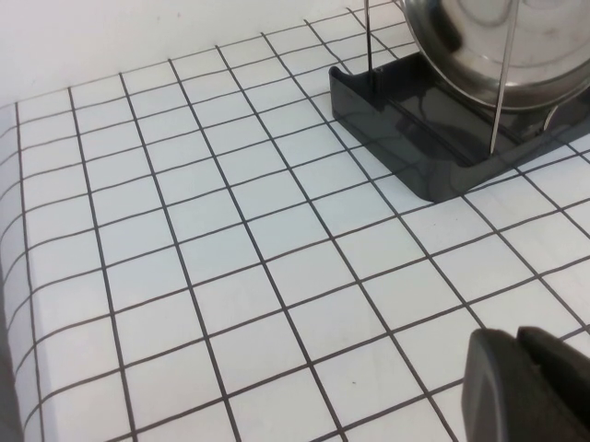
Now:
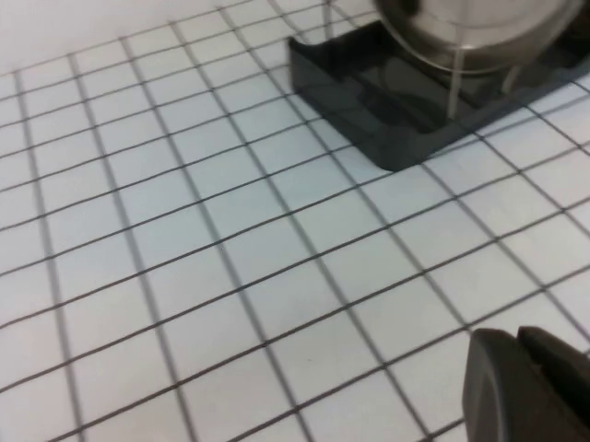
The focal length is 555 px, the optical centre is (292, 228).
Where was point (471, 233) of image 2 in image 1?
[513, 268]
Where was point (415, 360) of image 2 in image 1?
[456, 388]
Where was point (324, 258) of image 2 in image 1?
[365, 284]
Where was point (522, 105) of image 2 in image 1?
[563, 143]
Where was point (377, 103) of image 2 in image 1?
[418, 134]
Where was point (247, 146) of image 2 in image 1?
[290, 171]
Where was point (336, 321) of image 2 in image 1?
[380, 347]
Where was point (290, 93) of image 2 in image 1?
[331, 120]
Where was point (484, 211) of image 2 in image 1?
[524, 245]
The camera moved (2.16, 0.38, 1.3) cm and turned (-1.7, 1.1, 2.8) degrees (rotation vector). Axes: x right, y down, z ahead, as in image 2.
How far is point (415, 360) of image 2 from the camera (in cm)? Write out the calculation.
Match in image 1: (456, 388)
Lens distortion: small
With the camera's turn undone = (456, 388) rotated by (1.7, -1.1, -2.8) degrees = (450, 362)
Disparity in x = 450 - 415 = 35 px
Pixels from centre = 450 - 292 = 158 px
Depth = (focal length * move right - pixels from centre * move ahead) / disparity = (555 * 2.16 - 158 * 1.3) / 35 = (1198.8 - 205.4) / 35 = 993.4 / 35 = 28.4 cm
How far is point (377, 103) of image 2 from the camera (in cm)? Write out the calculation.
Match in image 1: (418, 134)
Lens distortion: small
With the camera's turn undone = (418, 134) rotated by (1.7, -1.1, -2.8) degrees = (402, 112)
Disparity in x = 402 - 377 = 25 px
Pixels from centre = 402 - 292 = 110 px
Depth = (focal length * move right - pixels from centre * move ahead) / disparity = (555 * 2.16 - 110 * 1.3) / 25 = (1198.8 - 143) / 25 = 1055.8 / 25 = 42.2 cm
